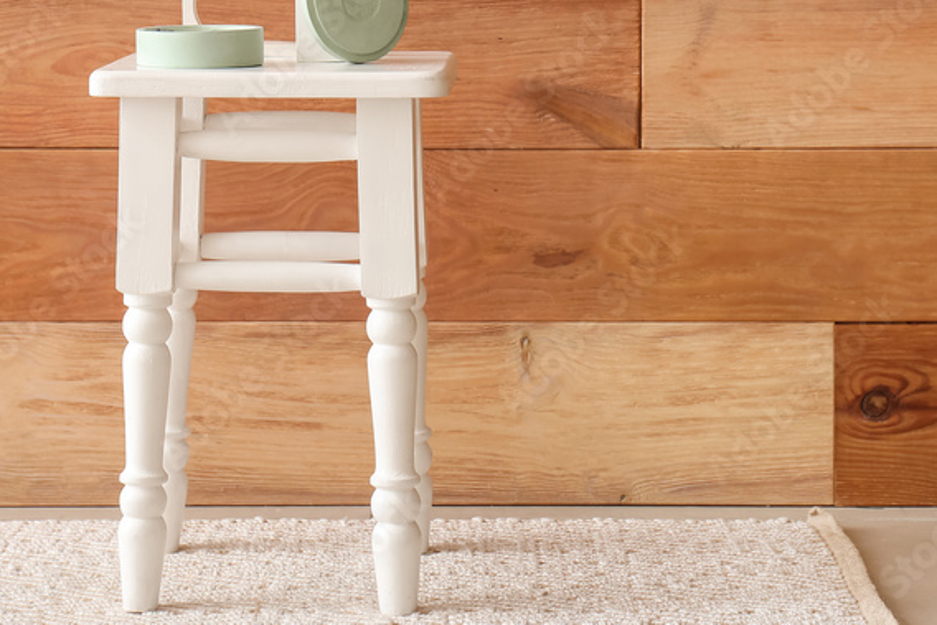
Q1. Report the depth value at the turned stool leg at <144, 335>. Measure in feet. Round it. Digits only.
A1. 6

